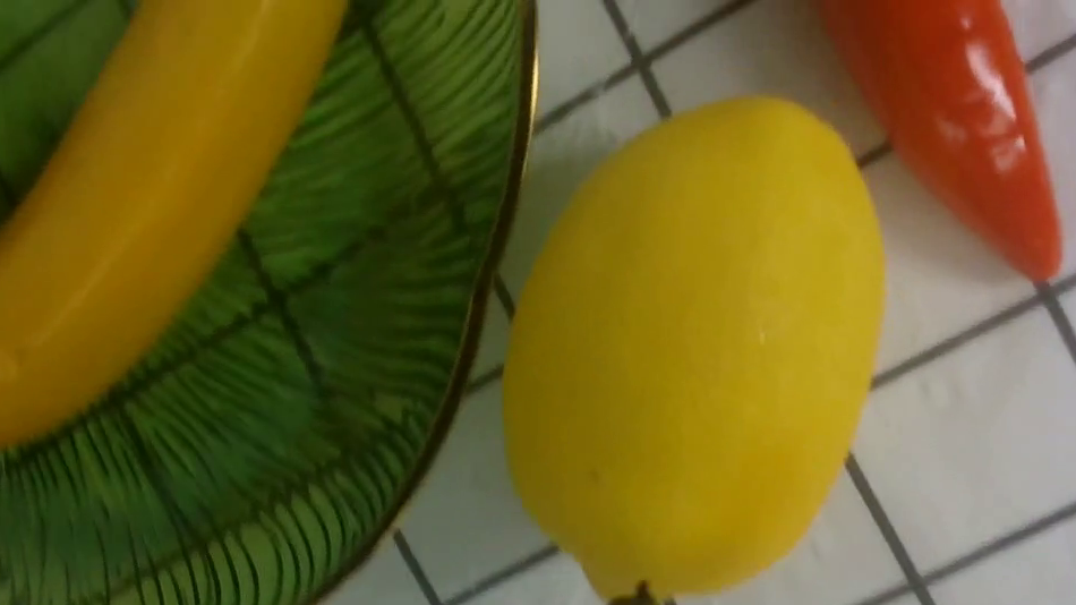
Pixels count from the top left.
A grasp on the lemon requires a jaw opening of about 6.3 cm.
